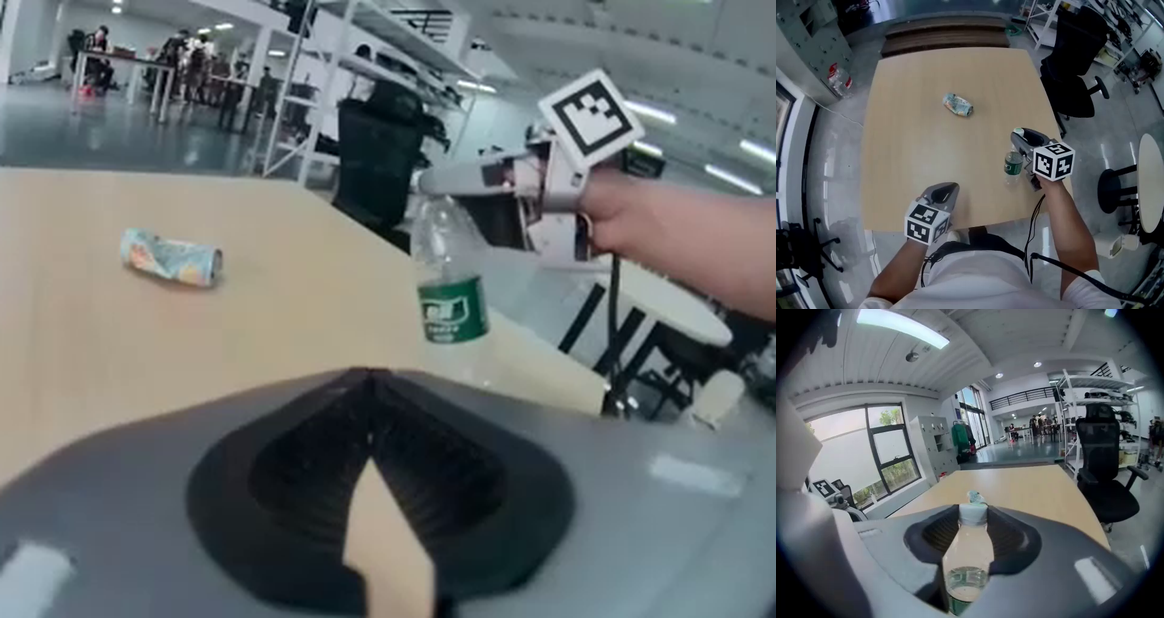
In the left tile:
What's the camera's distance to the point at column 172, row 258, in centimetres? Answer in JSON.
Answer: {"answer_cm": 38}
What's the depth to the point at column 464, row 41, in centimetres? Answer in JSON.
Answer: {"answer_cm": 262}
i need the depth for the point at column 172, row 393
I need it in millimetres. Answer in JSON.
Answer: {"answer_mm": 278}
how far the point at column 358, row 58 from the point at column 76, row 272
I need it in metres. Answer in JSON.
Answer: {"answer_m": 2.12}
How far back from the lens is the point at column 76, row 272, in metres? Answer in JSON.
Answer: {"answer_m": 0.31}
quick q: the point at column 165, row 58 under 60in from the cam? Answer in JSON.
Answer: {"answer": false}
